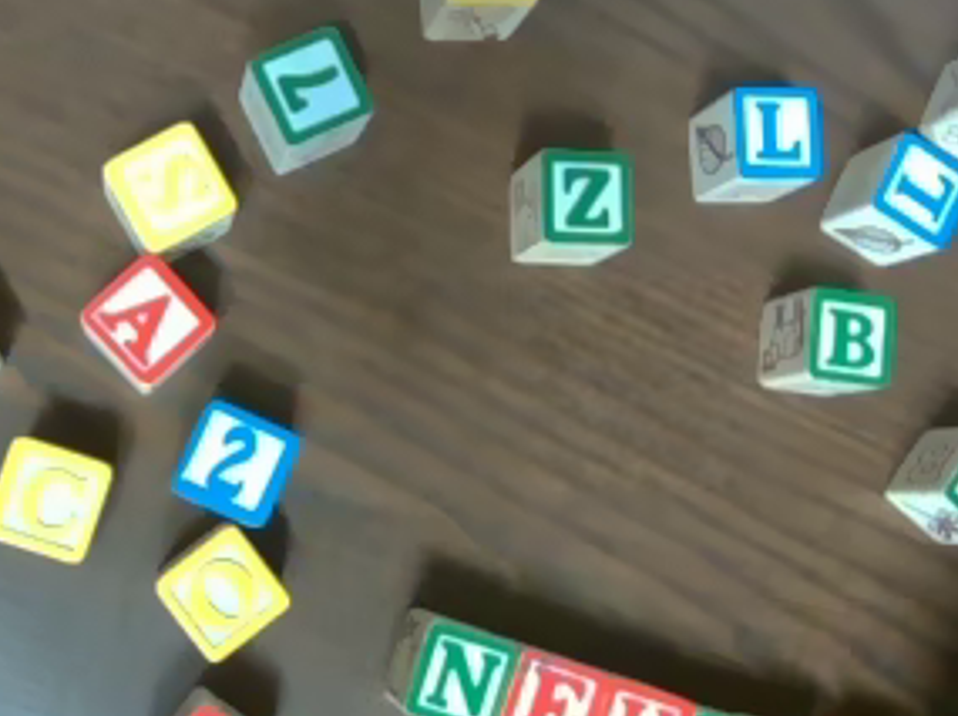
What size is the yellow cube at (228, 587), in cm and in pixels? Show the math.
True size ≈ 3.0 cm
Endpoints: (179, 624), (263, 562)
Size in the image = √((263 - 179)² + (624 - 562)²) = 104 px
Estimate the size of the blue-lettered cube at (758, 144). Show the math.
True size ≈ 4.1 cm
Endpoints: (690, 144), (821, 144)
Size in the image = 821 - 690 = 131 px
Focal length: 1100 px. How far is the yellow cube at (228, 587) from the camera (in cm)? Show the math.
Depth = focal length × true size / size in the image = 1100 × 3.0 / 104 = 31.7 cm
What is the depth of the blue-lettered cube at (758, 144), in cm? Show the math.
Depth = focal length × true size / size in the image = 1100 × 4.1 / 131 = 34.4 cm
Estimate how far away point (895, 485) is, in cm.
38.3
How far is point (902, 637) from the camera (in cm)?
38.6
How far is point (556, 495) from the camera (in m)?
0.367
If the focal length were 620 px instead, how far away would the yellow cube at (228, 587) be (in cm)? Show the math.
Depth = focal length × true size / size in the image = 620 × 3.0 / 104 = 17.9 cm
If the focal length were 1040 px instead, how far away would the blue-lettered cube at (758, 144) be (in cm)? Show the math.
Depth = focal length × true size / size in the image = 1040 × 4.1 / 131 = 32.5 cm
